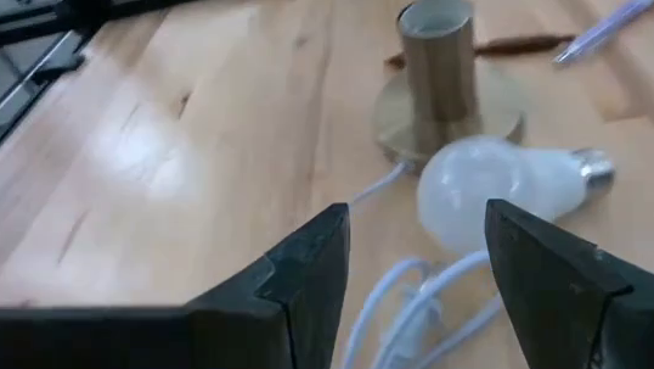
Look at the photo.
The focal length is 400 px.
If an ultrasonic sensor beside the lens pinged both, which echo would return last: the pen near (586, 43) or the bulb near (559, 168)? Return JSON. Answer: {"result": "the pen"}
Sweeping a ruler's edge bottom-to-top across the picture, which object does it meet first, the bulb near (559, 168) or the pen near (586, 43)? Return JSON. Answer: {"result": "the bulb"}
Does `assert z(the pen near (586, 43)) <= z(the bulb near (559, 168))` pass, with z the distance along the camera's optical axis? Return JSON. Answer: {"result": "no"}
When the gripper slides sideways to push the pen near (586, 43), which side of the gripper trails, right or left, from the camera's view? Return JSON. Answer: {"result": "left"}
Hit the bulb near (559, 168) sideways toward the nearest side edge of the frame. Which way is that, right or left? Return JSON. Answer: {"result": "right"}
